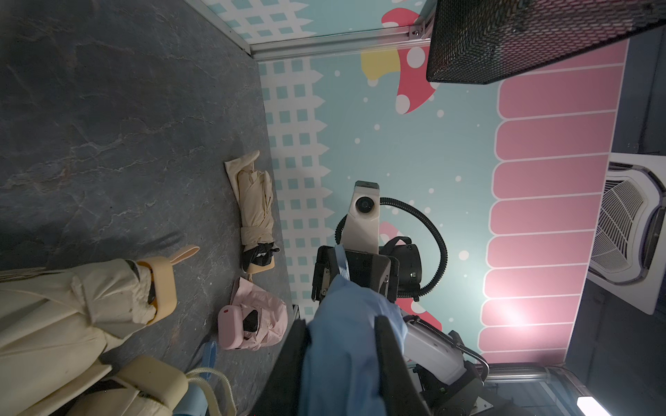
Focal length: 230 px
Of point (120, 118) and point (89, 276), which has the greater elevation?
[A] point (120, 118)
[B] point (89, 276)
[B] point (89, 276)
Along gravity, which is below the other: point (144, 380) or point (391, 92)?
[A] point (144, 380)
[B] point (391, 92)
[A] point (144, 380)
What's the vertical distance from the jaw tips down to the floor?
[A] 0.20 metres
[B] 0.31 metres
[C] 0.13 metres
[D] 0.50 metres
[A] 0.20 metres
